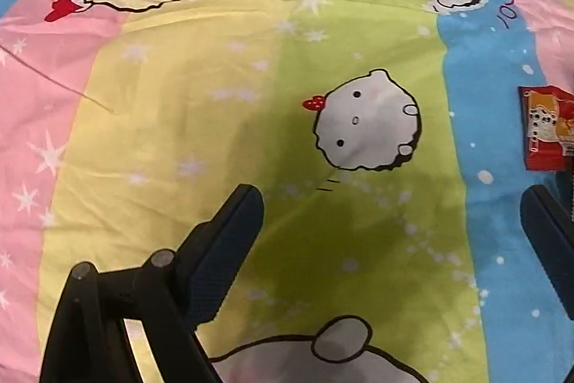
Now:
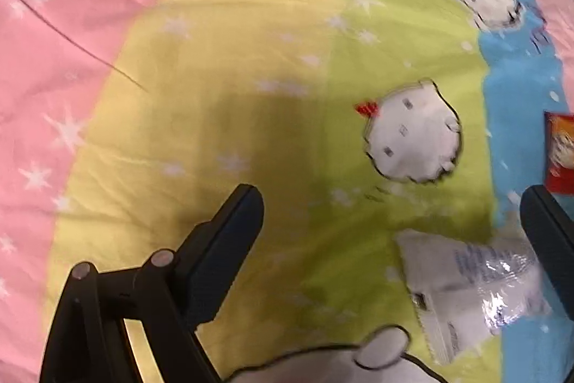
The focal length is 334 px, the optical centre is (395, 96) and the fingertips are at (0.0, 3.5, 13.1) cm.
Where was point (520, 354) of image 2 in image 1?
[508, 344]
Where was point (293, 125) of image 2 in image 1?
[244, 127]
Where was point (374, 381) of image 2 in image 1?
[338, 374]
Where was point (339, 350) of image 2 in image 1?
[293, 341]
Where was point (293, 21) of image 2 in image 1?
[242, 32]
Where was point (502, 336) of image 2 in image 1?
[485, 325]
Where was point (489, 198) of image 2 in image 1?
[455, 179]
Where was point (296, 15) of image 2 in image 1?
[245, 26]
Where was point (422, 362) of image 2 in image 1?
[389, 354]
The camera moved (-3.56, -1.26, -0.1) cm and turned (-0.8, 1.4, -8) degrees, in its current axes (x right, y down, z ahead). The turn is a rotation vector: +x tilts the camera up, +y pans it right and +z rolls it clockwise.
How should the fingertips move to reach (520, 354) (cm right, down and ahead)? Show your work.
Same point in image 1: (508, 344)
Lens distortion: too large to triangulate
Depth ≈ 14.6 cm
Right of the camera ≈ 7.6 cm
Down from the camera ≈ 15.6 cm
Offset = (right, down, depth) - fingertips = (7.6, 15.6, 14.6) - (0.0, 3.5, 13.1) = (7.6, 12.1, 1.5) cm
Between the fingers? no
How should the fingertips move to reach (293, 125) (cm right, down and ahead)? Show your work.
Same point in image 1: (244, 127)
Lens distortion: too large to triangulate
Depth ≈ 16.9 cm
Right of the camera = (x - centre x) * depth / focal length = (293 - 395) * 16.9 / 334 = -5.2 cm
Down from the camera = (y - centre y) * depth / focal length = (125 - 96) * 16.9 / 334 = 1.5 cm
Offset = (right, down, depth) - fingertips = (-5.2, 1.5, 16.9) - (0.0, 3.5, 13.1) = (-5.2, -2.0, 3.8) cm
Between the fingers? no
